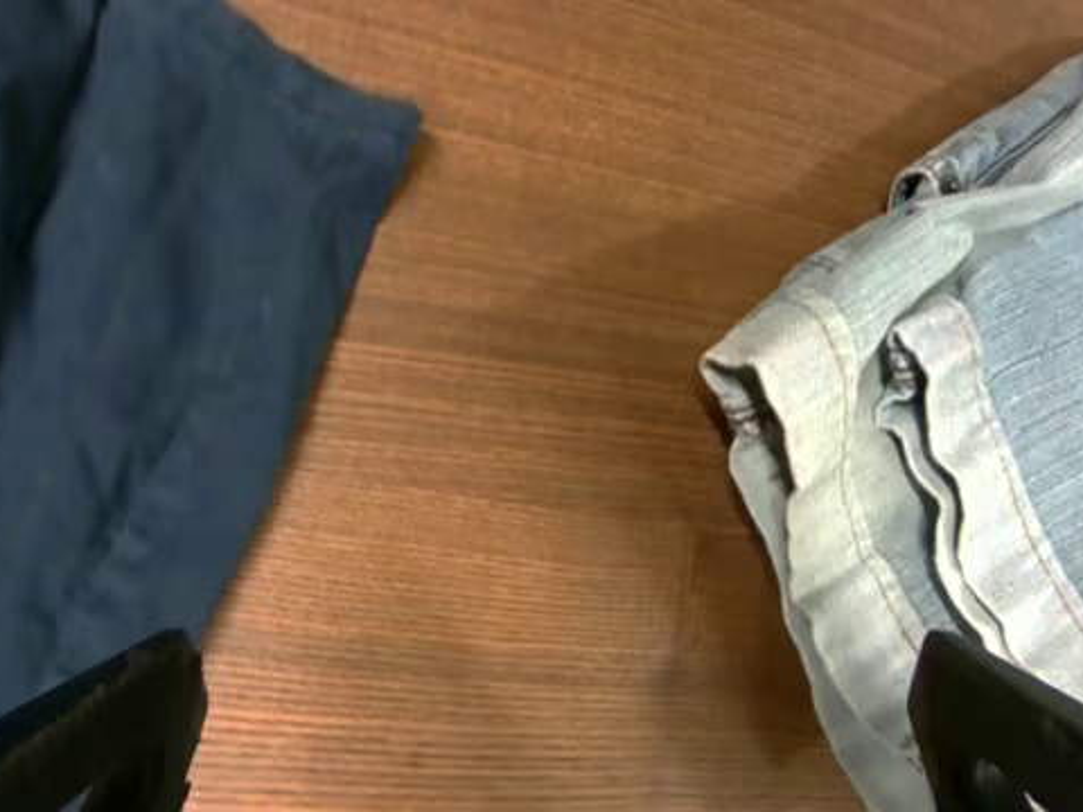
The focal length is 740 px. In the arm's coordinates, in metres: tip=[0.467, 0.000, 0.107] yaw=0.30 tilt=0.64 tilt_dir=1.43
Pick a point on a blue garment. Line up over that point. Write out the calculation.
Blue garment: pixel (118, 181)
Where the gripper would land: (435, 572)
Gap right in the image ≈ -0.083 m
Gap up in the image ≈ 0.099 m
Image right, in the arm's axes = (cos(yaw), sin(yaw)) = (cos(0.30), sin(0.30)) = (0.955, 0.296)
Image up, in the arm's axes = (-sin(yaw), cos(yaw)) = (-0.296, 0.955)
Move = gap right × image right + gap up × image up = -0.083 × (0.955, 0.296) + 0.099 × (-0.296, 0.955) = (-0.109, 0.070) m
Goal = tip + move = (0.467, 0.000) + (-0.109, 0.070) = (0.358, 0.070) m
Length of the move = √((-0.109)² + 0.070²) = 0.130 m
Lined up before moving (within 0.02 m)? 0.130 ≥ 0.02, so no
